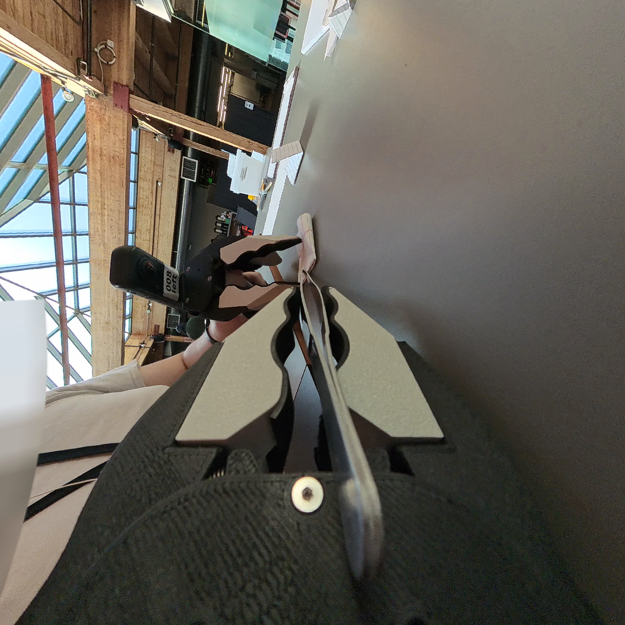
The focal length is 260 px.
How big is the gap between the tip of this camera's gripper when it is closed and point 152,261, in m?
0.213

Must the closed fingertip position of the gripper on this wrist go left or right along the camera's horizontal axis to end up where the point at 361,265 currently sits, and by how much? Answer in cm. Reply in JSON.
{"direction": "right", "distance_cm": 3.3}

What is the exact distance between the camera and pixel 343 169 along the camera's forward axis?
217 millimetres

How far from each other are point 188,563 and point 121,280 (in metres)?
0.265

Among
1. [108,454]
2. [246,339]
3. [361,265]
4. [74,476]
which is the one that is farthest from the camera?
[108,454]

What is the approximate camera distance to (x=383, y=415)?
6.9 cm

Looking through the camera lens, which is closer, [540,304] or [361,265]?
[540,304]

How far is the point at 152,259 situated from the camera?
10.94 inches

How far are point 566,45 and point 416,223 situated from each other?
0.211 feet

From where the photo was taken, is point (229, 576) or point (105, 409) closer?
point (229, 576)

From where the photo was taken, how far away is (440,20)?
0.427 feet

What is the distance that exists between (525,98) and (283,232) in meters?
0.340

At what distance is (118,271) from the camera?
246mm

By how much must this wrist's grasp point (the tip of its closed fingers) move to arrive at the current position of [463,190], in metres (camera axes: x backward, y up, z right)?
(0.051, 0.034, 0.060)

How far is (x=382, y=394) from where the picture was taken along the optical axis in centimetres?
7.5

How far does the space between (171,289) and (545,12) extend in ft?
1.090

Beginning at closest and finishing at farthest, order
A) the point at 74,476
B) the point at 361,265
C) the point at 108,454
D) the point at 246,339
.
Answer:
the point at 246,339 < the point at 361,265 < the point at 74,476 < the point at 108,454

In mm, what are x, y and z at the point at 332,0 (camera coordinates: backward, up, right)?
(-315, 375, 24)

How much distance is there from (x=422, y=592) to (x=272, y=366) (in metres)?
0.059

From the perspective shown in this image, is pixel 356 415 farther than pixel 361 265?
No

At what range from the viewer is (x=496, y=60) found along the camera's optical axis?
0.097 m

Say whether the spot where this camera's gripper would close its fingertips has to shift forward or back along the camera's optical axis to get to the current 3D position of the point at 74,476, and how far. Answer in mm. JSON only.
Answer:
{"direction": "forward", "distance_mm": 103}

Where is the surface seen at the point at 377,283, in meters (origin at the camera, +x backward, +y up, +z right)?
(-0.146, 0.016, 0.036)

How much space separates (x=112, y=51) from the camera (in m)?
3.905

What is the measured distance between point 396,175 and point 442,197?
0.044 metres

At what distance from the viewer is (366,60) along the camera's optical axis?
0.209 m

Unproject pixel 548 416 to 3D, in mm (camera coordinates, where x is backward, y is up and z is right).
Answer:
(-66, -26, 60)
